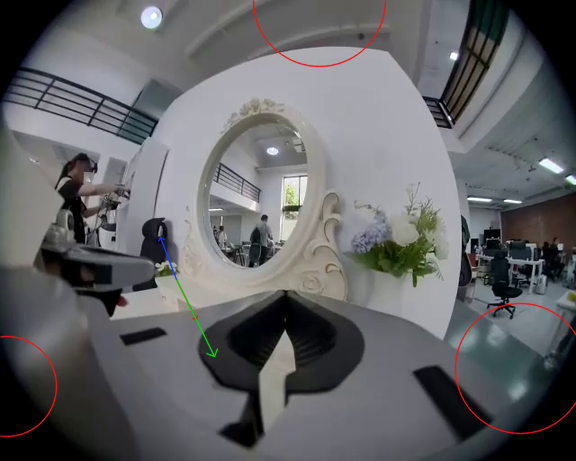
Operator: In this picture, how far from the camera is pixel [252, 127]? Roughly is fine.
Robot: 49 centimetres
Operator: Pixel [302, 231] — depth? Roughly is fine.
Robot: 34 centimetres
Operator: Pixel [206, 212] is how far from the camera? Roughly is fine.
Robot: 53 centimetres
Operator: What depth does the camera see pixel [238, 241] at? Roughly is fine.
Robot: 46 centimetres
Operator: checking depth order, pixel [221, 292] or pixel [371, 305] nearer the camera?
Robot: Pixel [371, 305]
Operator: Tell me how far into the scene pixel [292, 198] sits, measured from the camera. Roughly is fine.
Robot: 39 centimetres
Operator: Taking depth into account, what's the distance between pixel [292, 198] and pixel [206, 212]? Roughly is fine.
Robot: 39 centimetres
